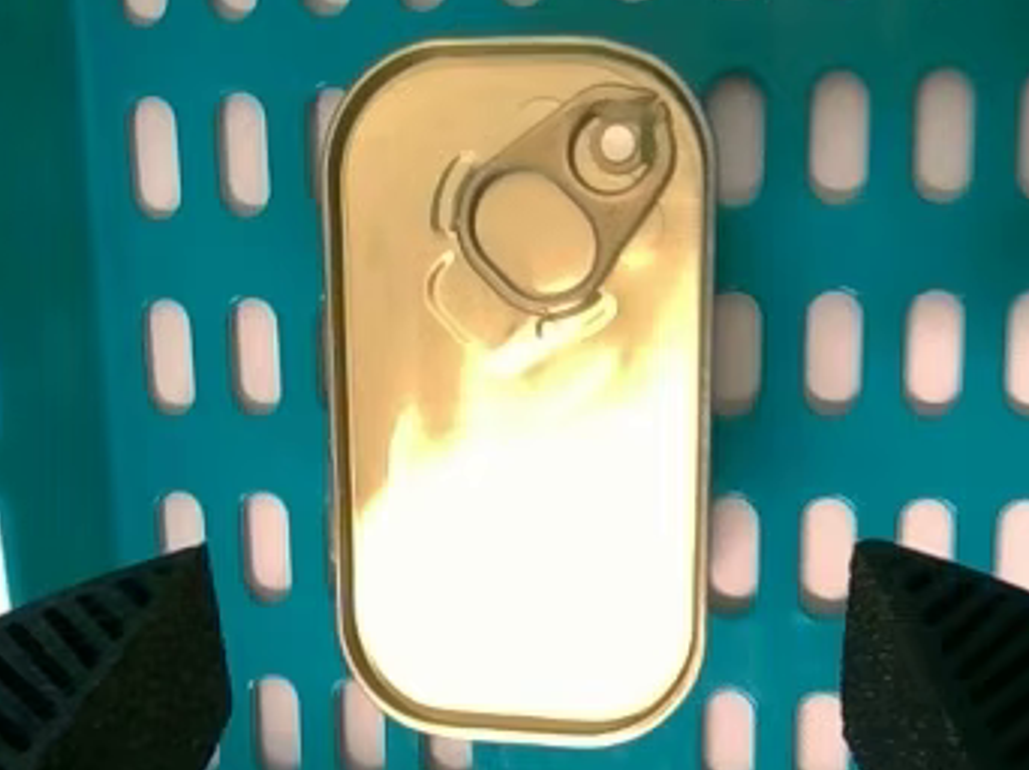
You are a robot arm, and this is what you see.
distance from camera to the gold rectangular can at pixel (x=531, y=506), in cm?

Approximately 18.2 centimetres.

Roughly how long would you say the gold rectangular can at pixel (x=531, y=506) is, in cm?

Maybe 10.6 centimetres.

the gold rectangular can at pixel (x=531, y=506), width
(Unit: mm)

About 59 millimetres.

